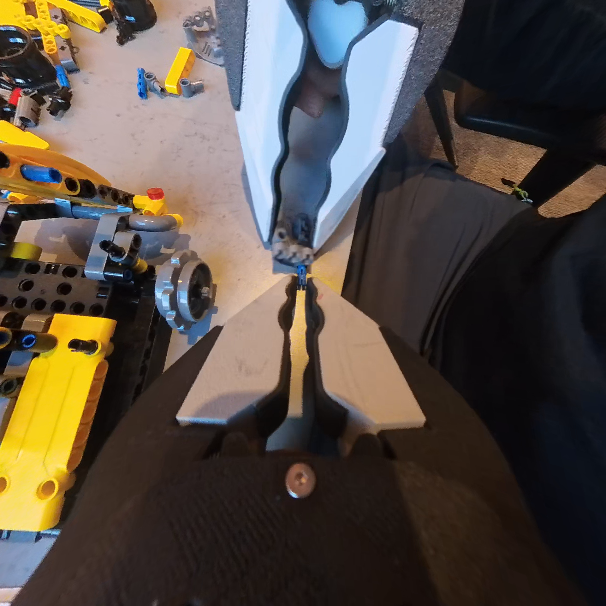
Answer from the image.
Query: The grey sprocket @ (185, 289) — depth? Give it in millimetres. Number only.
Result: 113
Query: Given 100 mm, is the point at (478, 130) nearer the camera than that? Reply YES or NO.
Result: NO
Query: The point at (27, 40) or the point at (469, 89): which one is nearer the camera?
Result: point at (27, 40)
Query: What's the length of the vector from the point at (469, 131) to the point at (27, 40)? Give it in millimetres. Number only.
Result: 1397
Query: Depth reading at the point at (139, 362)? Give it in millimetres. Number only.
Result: 116
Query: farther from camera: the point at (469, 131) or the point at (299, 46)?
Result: point at (469, 131)
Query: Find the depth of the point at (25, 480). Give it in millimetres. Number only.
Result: 88
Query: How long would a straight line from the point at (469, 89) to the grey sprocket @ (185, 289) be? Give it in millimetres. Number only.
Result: 349
